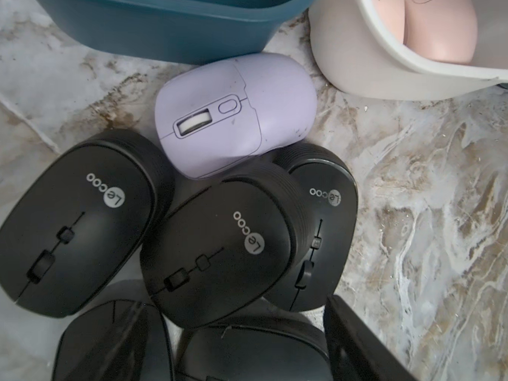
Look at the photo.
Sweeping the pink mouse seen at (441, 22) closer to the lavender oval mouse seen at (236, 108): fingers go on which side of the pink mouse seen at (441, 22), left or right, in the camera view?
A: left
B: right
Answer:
B
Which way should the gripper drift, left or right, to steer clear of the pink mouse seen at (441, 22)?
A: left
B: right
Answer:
A
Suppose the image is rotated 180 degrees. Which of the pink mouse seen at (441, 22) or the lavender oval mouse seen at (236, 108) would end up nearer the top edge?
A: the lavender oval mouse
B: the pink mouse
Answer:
A
